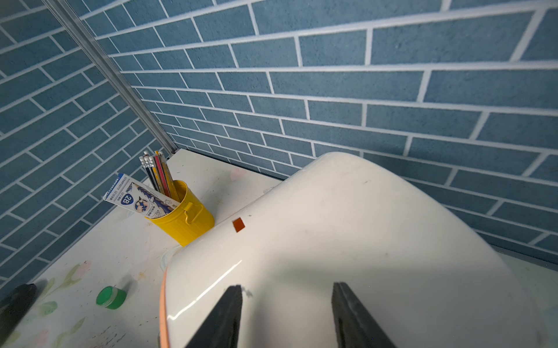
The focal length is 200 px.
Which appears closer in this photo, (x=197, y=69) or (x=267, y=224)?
(x=267, y=224)

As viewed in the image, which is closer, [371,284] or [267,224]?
[371,284]

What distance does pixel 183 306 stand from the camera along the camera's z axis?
0.108 m

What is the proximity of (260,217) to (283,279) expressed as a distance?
0.154 feet

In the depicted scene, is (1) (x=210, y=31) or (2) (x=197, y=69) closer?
(1) (x=210, y=31)

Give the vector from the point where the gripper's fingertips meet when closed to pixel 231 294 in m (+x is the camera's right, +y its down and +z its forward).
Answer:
(-0.022, -0.005, -0.011)

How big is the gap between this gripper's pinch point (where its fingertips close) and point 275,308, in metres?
0.011

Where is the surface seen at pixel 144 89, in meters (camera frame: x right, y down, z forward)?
(-0.407, -0.251, 0.576)

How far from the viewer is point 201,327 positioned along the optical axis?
0.067 meters

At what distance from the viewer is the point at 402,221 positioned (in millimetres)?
117

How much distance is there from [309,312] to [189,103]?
1.769 feet

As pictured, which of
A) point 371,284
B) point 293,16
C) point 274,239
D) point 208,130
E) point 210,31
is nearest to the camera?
point 371,284

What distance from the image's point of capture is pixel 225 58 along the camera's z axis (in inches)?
13.33

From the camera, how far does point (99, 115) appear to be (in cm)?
57.9

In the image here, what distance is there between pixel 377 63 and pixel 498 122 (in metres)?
0.143

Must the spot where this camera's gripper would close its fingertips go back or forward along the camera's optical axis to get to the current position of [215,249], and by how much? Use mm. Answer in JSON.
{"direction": "forward", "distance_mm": 36}

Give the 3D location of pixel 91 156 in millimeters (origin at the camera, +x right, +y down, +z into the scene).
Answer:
(-572, -68, 586)

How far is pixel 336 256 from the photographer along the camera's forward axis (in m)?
0.110

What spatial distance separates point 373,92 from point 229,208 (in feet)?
1.270

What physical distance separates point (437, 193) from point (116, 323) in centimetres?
62.4

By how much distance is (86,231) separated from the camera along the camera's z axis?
2.035 ft

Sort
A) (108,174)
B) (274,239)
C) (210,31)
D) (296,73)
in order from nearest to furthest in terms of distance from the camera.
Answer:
(274,239), (296,73), (210,31), (108,174)

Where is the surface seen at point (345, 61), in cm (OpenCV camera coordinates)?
(7.9, -14.0, 24.5)

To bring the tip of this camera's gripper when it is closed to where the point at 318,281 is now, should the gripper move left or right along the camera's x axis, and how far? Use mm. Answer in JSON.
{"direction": "right", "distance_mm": 18}

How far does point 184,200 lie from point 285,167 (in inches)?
9.19

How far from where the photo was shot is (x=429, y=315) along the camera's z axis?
93 millimetres

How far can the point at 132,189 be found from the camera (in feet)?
1.121
